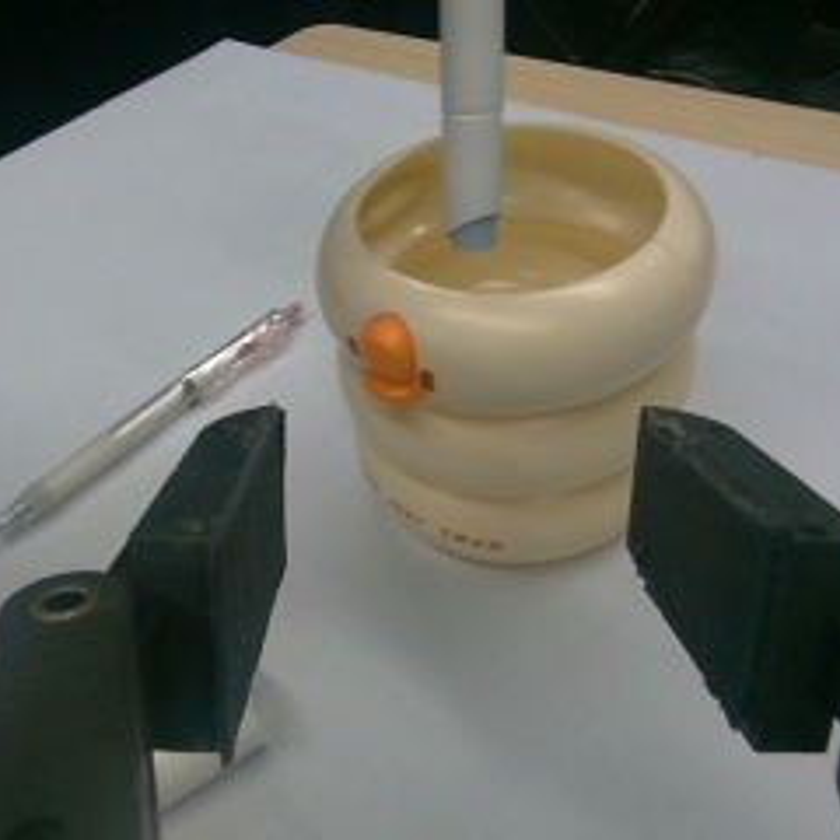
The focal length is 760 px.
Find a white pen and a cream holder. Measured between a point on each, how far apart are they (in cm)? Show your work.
White pen: pixel (253, 344), depth ≈ 31.1 cm
Cream holder: pixel (512, 344), depth ≈ 16.5 cm
Difference in the image plane ≈ 8.3 cm
Depth difference = 31.1 - 16.5 = 14.6 cm
Straight-line distance = sqrt(difference in the image plane^2 + depth difference^2) = sqrt(8.3^2 + 14.6^2) = 16.8 cm
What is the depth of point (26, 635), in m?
0.064
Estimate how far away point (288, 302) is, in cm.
34.0
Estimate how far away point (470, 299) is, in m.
0.167
